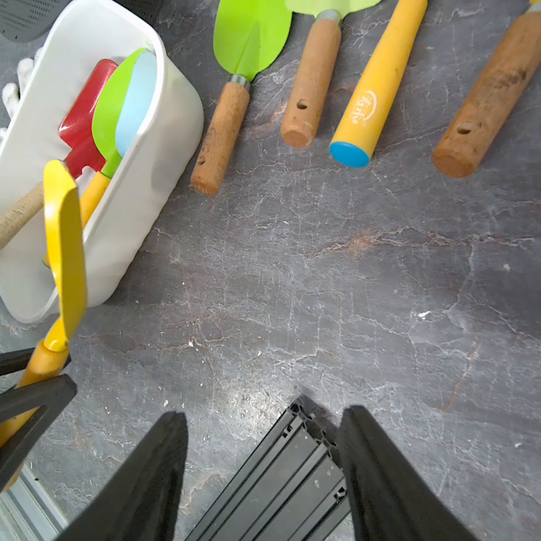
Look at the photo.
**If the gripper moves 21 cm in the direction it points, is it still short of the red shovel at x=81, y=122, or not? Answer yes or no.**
yes

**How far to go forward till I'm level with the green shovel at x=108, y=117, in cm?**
26.3 cm

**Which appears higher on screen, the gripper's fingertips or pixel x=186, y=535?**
the gripper's fingertips

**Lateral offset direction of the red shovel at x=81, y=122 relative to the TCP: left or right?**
left

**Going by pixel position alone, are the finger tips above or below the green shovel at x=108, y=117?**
below

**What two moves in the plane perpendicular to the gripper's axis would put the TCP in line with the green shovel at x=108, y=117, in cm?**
15.5 cm left / 7.3 cm up

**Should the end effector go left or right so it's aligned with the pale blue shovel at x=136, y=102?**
left

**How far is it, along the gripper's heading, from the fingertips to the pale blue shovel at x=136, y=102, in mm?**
243 mm

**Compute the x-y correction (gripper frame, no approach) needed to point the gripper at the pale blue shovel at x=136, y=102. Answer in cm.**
11.7 cm left / 8.6 cm up

